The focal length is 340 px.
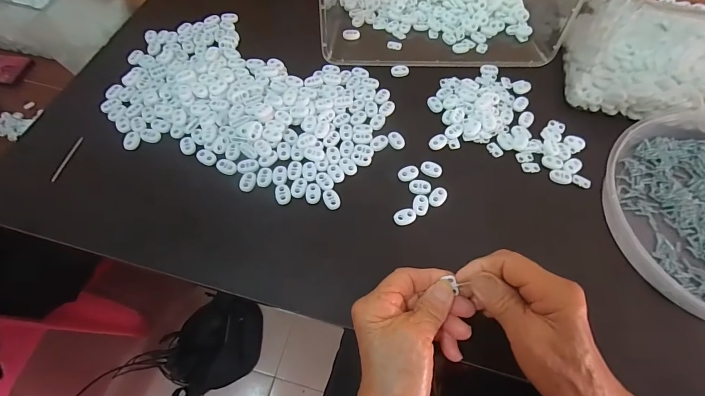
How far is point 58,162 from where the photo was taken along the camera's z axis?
0.37 metres

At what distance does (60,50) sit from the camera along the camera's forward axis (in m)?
0.65

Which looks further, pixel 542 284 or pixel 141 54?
pixel 141 54

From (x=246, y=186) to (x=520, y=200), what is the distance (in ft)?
0.93

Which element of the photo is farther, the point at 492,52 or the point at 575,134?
the point at 492,52

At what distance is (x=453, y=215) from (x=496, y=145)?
106 mm

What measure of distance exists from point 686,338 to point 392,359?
29.6 centimetres

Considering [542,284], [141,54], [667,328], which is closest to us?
[542,284]

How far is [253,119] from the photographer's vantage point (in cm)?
39.1

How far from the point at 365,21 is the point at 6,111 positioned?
73.0 cm

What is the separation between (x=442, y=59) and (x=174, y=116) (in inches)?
13.36

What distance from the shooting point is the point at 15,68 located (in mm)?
733

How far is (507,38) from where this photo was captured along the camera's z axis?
18.59 inches

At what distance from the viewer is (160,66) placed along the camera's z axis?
0.43 metres

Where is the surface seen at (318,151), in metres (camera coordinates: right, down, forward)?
(-0.037, -0.051, 0.375)

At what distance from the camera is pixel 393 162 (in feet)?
1.26

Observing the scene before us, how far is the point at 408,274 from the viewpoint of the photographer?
26.7 cm

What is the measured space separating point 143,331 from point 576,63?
121.7 centimetres

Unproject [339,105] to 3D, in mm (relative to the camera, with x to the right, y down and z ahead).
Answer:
(-15, -109, 406)

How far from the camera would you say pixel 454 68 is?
1.466 ft

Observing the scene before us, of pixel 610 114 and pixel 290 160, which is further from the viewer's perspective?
pixel 610 114

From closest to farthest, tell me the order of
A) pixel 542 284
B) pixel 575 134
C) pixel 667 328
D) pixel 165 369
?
pixel 542 284 → pixel 667 328 → pixel 575 134 → pixel 165 369

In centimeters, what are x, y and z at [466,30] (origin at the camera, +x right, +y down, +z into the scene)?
(15.6, -22.9, 47.0)
